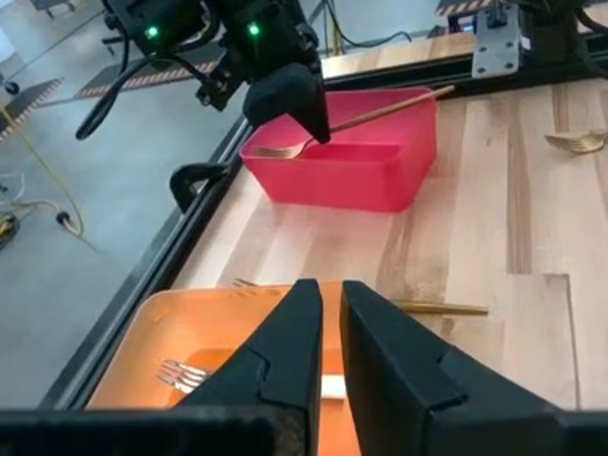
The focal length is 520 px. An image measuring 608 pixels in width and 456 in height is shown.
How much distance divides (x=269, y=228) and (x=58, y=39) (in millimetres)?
6030

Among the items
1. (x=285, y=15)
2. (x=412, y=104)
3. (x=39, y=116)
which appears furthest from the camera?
(x=39, y=116)

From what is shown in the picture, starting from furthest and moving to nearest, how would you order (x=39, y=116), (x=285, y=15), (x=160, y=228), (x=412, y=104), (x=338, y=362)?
(x=39, y=116) → (x=160, y=228) → (x=412, y=104) → (x=285, y=15) → (x=338, y=362)

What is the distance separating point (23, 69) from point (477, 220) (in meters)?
5.83

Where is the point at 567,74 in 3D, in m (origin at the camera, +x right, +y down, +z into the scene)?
(0.288, -0.169, 0.572)

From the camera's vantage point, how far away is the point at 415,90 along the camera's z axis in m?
0.53

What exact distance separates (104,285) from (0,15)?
4621mm

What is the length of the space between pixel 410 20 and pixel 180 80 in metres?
1.61

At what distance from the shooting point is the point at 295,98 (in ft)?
1.40

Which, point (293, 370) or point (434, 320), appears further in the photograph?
point (434, 320)

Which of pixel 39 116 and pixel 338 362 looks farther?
pixel 39 116

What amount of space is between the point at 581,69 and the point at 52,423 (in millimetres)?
645

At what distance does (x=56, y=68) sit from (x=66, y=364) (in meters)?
4.05

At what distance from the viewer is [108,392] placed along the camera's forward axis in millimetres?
371

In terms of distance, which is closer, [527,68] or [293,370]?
[293,370]

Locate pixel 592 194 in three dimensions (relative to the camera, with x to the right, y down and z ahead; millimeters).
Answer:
(242, -29, 443)

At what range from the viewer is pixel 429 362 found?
71 mm

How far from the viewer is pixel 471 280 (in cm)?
41.6

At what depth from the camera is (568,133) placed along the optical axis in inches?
19.76

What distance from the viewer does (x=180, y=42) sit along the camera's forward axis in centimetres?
44.8

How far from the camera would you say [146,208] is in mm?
2413

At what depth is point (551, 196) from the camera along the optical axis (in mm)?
457

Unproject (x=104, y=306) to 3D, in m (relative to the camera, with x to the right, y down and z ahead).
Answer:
(-0.765, 0.300, 1.966)
